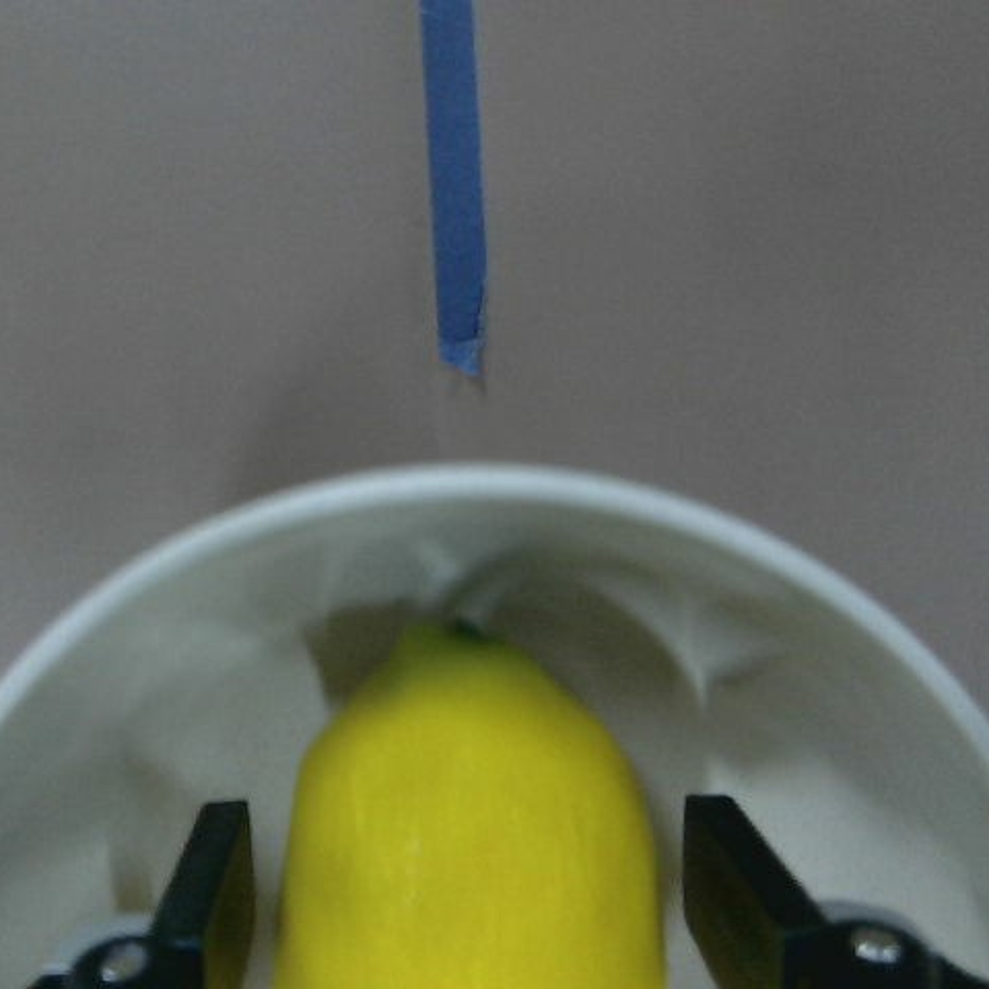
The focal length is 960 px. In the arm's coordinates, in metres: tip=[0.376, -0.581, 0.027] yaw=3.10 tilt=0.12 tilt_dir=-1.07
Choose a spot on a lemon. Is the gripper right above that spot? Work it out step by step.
Lemon: pixel (462, 806)
Going straight down, the gripper lands at: (464, 839)
Gap right in the image ≈ 0.000 m
Gap up in the image ≈ 0.014 m
Image right, in the arm's axes = (cos(yaw), sin(yaw)) = (cos(3.10), sin(3.10)) = (-0.999, 0.042)
Image up, in the arm's axes = (-sin(yaw), cos(yaw)) = (-0.042, -0.999)
Move = gap right · image right + gap up · image up = 0.000 · (-0.999, 0.042) + 0.014 · (-0.042, -0.999) = (-0.001, -0.014) m
Goal = tip + move = (0.376, -0.581) + (-0.001, -0.014) = (0.375, -0.595) m
Length of the move = √((-0.001)² + (-0.014)²) = 0.014 m
Lined up (within 0.02 m)? 0.014 < 0.02, so yes
